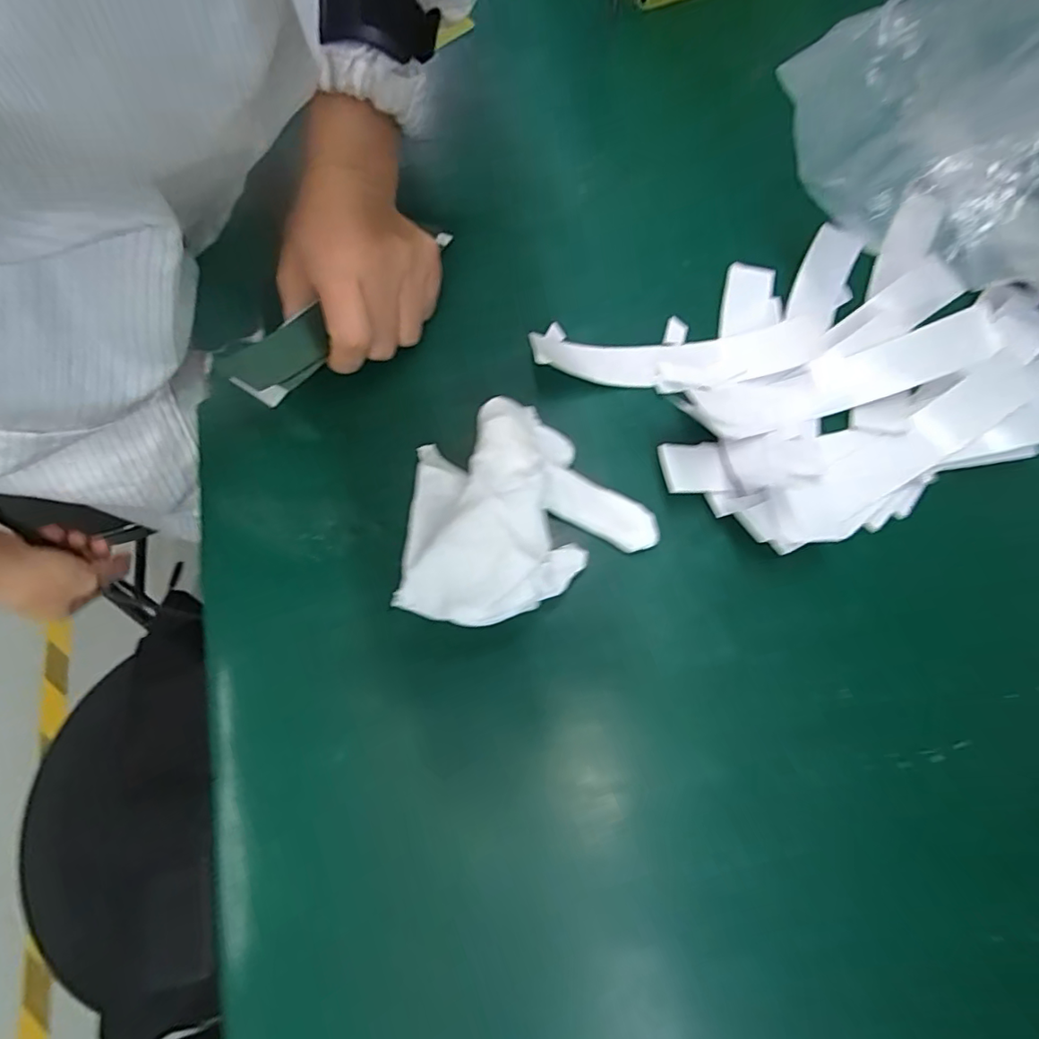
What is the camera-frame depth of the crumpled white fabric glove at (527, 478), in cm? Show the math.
Opposite edges: (406, 532), (659, 532)
Real size parallel to the image plane ~ 11.2 cm
Size in the image = 659 - 406 = 253 px
Focal length ~ 550 px
Distance = focal length * real size / size in the image = 550 * 11.2 / 253 = 24.3 cm
